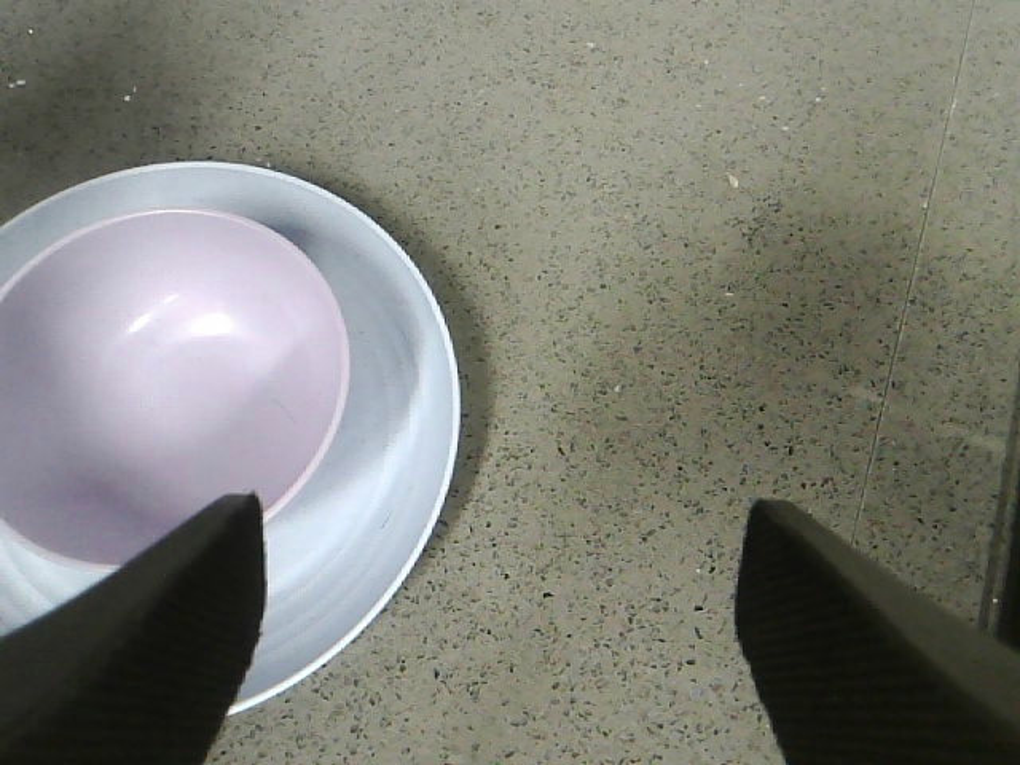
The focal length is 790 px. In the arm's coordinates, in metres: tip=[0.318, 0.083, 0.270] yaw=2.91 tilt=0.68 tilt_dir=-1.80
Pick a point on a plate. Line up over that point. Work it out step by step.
Plate: at (348, 537)
Where the gripper would land: (500, 590)
Offset right in the image ≈ -0.061 m
Offset up in the image ≈ 0.019 m
Image right, in the arm's axes = (cos(yaw), sin(yaw)) = (cos(2.91), sin(2.91)) = (-0.973, 0.230)
Image up, in the arm's axes = (-sin(yaw), cos(yaw)) = (-0.230, -0.973)
Move = offset right * image right + offset up * image up = -0.061 * (-0.973, 0.230) + 0.019 * (-0.230, -0.973) = (0.055, -0.033) m
Goal = tip + move = (0.318, 0.083) + (0.055, -0.033) = (0.373, 0.050) m
Length of the move = sqrt(0.055^2 + (-0.033)^2) = 0.064 m
Lined up before the move (within 0.02 m)? 0.064 >= 0.02, so no
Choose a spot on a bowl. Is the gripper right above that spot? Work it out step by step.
Bowl: at (176, 367)
Where the gripper would land: (500, 590)
Offset right in the image ≈ -0.137 m
Offset up in the image ≈ 0.089 m
Image right, in the arm's axes = (cos(yaw), sin(yaw)) = (cos(2.91), sin(2.91)) = (-0.973, 0.230)
Image up, in the arm's axes = (-sin(yaw), cos(yaw)) = (-0.230, -0.973)
Move = offset right * image right + offset up * image up = -0.137 * (-0.973, 0.230) + 0.089 * (-0.230, -0.973) = (0.113, -0.118) m
Goal = tip + move = (0.318, 0.083) + (0.113, -0.118) = (0.431, -0.035) m
Length of the move = sqrt(0.113^2 + (-0.118)^2) = 0.163 m
Lined up (within 0.02 m)? 0.163 >= 0.02, so no
